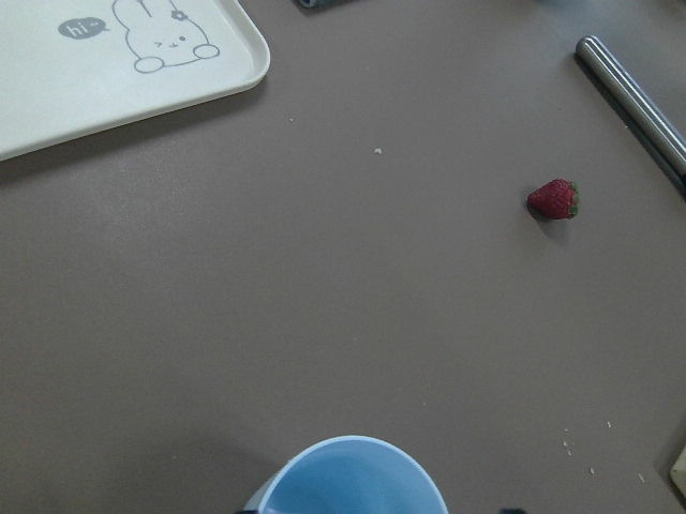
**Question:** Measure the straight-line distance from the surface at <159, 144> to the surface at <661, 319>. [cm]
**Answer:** Approx. 40.2 centimetres

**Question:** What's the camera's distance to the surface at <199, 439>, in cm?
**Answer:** Approx. 24.2 centimetres

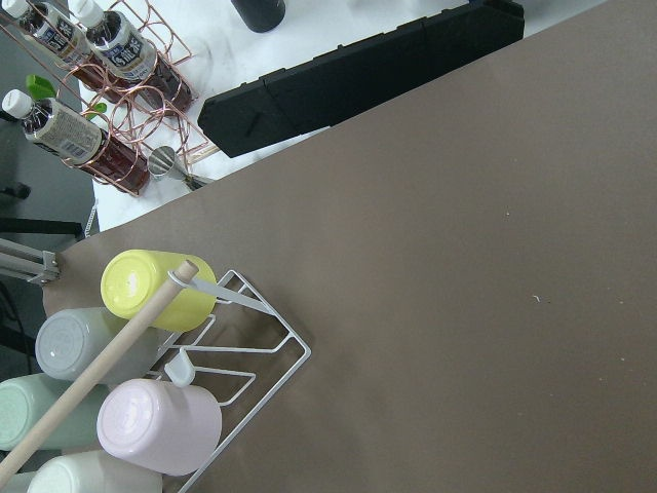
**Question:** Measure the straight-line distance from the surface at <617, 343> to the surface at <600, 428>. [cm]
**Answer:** Approx. 7.4 centimetres

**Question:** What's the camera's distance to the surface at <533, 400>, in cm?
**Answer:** Approx. 42.0 centimetres

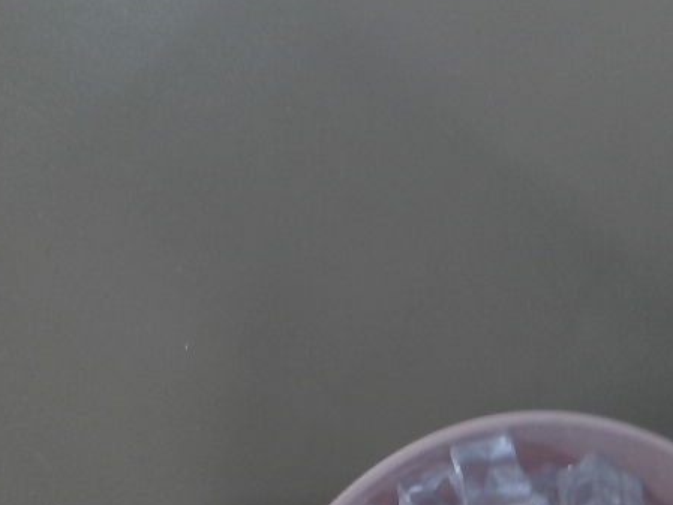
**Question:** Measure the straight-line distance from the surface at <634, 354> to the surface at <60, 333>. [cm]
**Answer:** Approx. 26.4 centimetres

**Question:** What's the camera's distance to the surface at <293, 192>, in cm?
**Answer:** Approx. 33.3 centimetres

